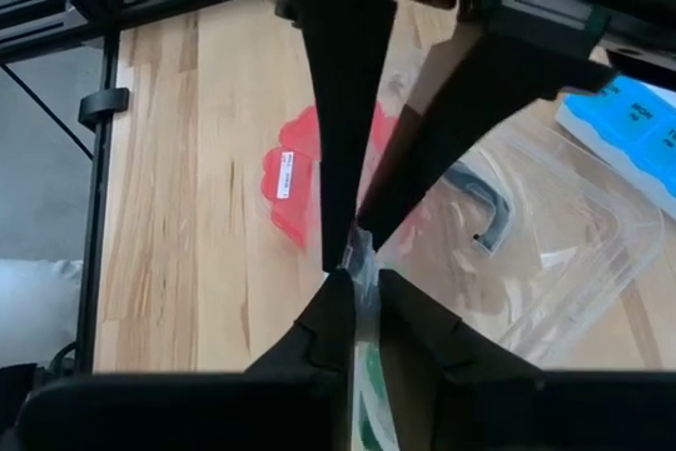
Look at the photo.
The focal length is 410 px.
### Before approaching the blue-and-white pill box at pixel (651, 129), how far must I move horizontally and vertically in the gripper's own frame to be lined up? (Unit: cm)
right 21.0, then up 2.0

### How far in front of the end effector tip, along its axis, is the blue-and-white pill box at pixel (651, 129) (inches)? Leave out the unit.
7.0

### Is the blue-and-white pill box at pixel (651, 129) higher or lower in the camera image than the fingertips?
higher

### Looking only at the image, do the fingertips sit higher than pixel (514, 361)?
yes

